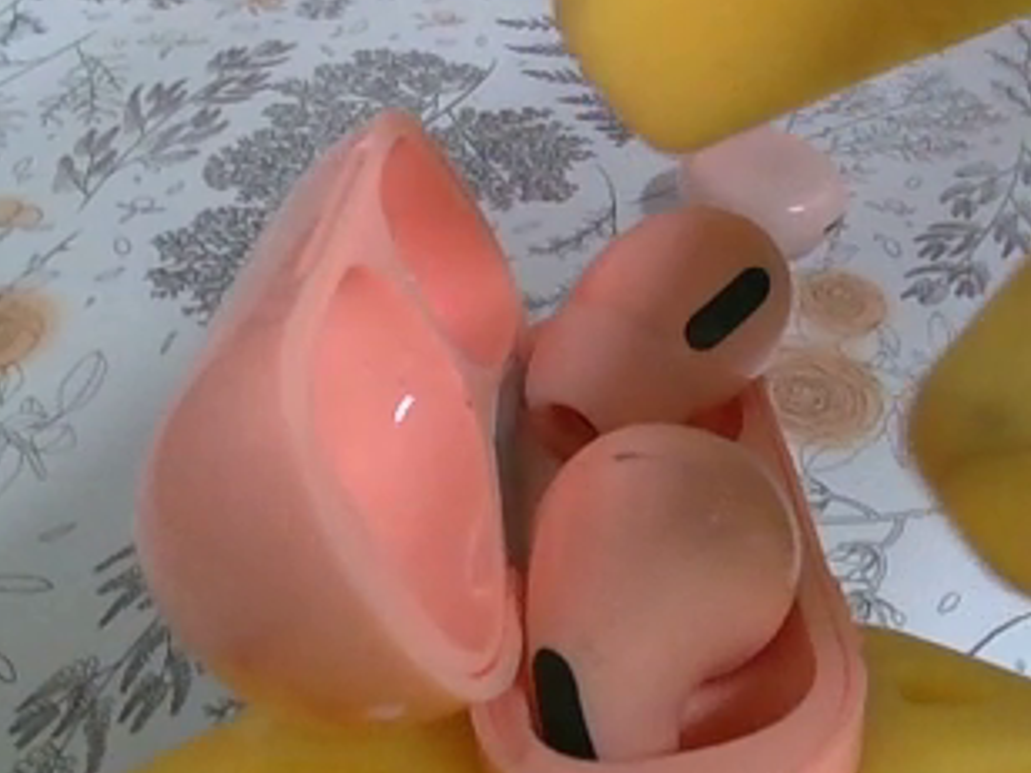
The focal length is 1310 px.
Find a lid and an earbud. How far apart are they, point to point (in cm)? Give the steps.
Lid: pixel (319, 500), depth ≈ 5.5 cm
Earbud: pixel (661, 583), depth ≈ 6.7 cm
Offset in the image plane ≈ 1.6 cm
Depth offset = 6.7 - 5.5 = 1.2 cm
Distance = √(offset in the image plane² + depth offset²) = √(1.6² + 1.2²) = 2.0 cm
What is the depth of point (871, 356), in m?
0.349
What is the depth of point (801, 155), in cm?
38.9
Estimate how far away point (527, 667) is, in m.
0.068
